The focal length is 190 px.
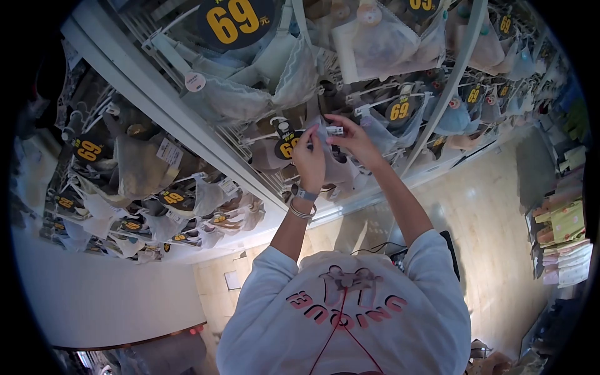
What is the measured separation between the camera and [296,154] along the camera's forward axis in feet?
1.287

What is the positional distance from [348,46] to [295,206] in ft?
1.127

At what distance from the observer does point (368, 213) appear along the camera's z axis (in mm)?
1461

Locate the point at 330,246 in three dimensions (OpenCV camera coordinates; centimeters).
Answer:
(21.0, 41.2, 147.5)

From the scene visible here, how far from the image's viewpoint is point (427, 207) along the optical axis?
1.403m

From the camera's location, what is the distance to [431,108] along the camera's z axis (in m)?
0.557

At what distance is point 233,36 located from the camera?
0.558 ft

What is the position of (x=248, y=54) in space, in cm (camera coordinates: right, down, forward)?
(-11.2, -28.3, 30.3)

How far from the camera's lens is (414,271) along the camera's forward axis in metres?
0.312

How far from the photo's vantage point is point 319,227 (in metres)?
1.505

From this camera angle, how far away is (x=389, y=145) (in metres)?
0.511

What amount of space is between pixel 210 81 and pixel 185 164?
1.310 meters

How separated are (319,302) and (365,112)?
0.431 metres

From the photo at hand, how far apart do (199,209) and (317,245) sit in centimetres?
108.4

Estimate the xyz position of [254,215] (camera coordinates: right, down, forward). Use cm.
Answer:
(-22.5, 9.6, 85.9)

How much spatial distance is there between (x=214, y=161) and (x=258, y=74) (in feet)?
0.715

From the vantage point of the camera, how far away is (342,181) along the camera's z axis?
535 mm

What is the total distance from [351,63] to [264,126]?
0.294 meters
